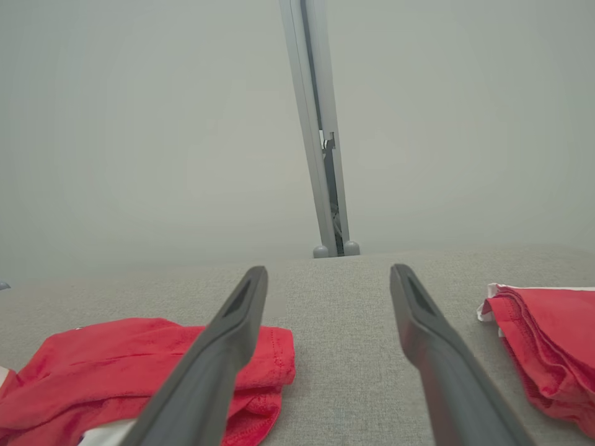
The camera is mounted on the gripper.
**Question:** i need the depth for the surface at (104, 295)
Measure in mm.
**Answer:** 472 mm

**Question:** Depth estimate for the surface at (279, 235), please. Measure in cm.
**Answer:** 76.5 cm

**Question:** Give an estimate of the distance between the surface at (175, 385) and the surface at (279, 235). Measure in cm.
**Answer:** 70.5 cm

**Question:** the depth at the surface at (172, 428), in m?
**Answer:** 0.053 m

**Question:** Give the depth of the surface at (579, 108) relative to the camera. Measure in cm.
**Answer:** 54.9 cm

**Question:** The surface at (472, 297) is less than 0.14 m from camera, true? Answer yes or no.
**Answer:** No

